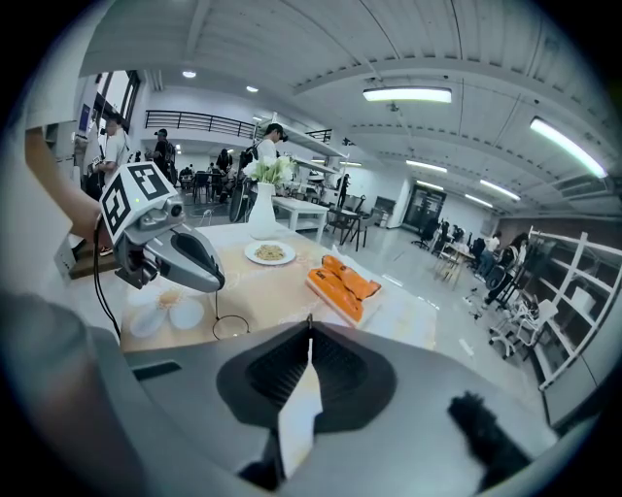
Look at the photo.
Input: how far away is pixel (224,248) from the camera in this shot
I need it in feet. Digits only.
Output: 1.4
Input: Pixel (326,335) is how far from pixel (361,250), in feet? Digits only.
Output: 9.8
Input: Depth estimate for pixel (377,197), please. I need it in feet. Digits only.
Output: 17.2
Input: Pixel (361,250) vs pixel (326,335): is the first one nearer the camera? True or false?
Output: False.
Input: From where this photo was taken, how far away is pixel (346,354), in feet? Digits only.
Output: 0.2
